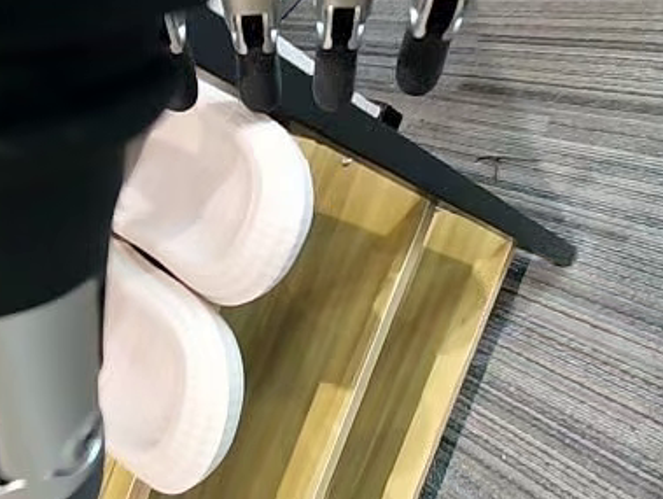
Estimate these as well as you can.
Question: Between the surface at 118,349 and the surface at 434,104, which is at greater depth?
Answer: The surface at 434,104

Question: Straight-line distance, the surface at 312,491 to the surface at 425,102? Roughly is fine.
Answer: About 495 mm

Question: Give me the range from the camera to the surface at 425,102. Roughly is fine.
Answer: About 723 mm

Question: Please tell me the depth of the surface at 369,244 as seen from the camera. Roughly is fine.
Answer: About 412 mm

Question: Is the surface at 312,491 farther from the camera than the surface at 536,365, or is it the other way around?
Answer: The surface at 536,365

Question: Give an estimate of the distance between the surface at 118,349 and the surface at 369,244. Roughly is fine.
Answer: About 207 mm

